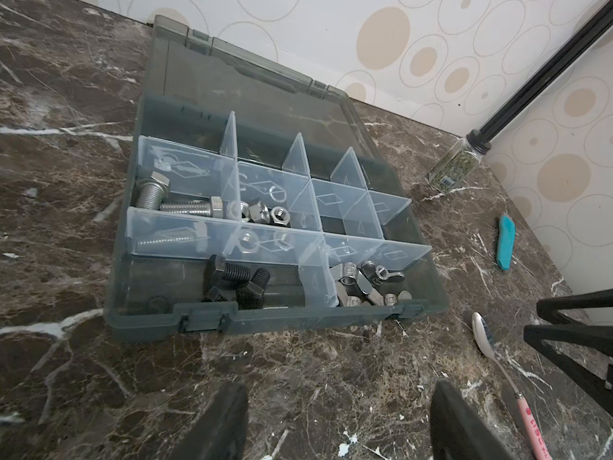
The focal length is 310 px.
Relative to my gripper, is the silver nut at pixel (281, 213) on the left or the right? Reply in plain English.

The lateral correction needed for the silver nut at pixel (281, 213) is to the left.

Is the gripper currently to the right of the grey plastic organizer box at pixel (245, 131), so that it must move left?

yep

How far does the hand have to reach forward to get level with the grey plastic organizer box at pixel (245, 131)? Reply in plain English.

The forward offset of the grey plastic organizer box at pixel (245, 131) from the gripper's fingertips along the gripper's pointing direction is 27.2 centimeters.

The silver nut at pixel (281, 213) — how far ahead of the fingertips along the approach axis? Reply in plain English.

Ignoring sideways offset, the silver nut at pixel (281, 213) is ahead of the fingertips along the tool axis by 24.1 centimeters.

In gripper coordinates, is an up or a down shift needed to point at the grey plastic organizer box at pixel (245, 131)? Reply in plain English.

To aim directly at the grey plastic organizer box at pixel (245, 131), the end effector must shift, in its own frame, up.

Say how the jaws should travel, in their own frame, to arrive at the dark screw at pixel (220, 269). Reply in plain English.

Measured from the fingertips in the gripper frame, the dark screw at pixel (220, 269) lies 9.0 centimeters left, 5.0 centimeters down and 14.3 centimeters forward.

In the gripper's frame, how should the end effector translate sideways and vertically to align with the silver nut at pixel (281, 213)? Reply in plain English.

The alignment correction needed for the silver nut at pixel (281, 213) in the end effector's frame is 5.6 centimeters left and 4.8 centimeters down.

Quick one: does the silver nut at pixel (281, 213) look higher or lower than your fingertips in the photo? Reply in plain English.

The silver nut at pixel (281, 213) is higher in the photo.

